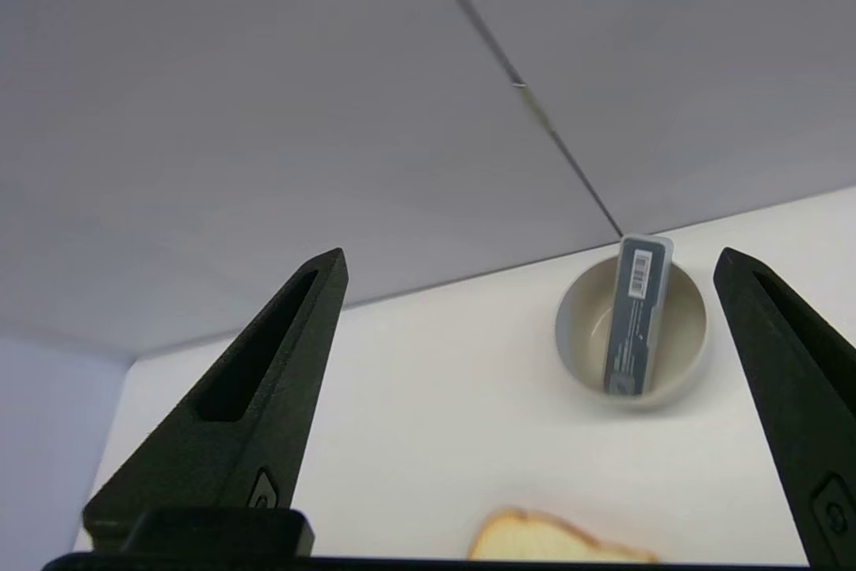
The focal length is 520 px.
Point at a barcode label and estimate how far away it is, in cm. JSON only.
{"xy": [643, 256], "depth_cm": 37.1}
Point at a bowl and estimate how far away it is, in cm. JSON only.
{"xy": [584, 312], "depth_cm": 43.7}
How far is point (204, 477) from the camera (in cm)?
7.0
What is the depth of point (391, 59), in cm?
29.2
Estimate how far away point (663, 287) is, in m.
0.370
